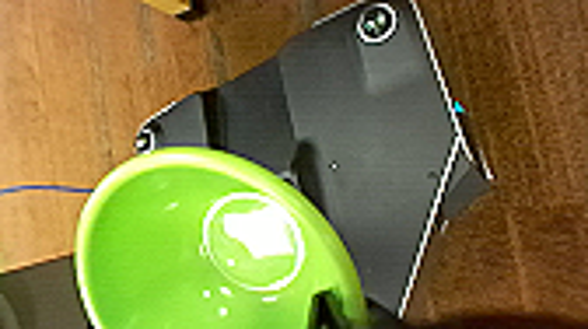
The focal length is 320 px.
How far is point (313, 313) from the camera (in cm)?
11.1
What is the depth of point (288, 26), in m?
0.840
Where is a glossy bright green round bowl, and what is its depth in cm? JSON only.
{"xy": [211, 250], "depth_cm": 17.3}
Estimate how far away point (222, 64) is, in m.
0.952
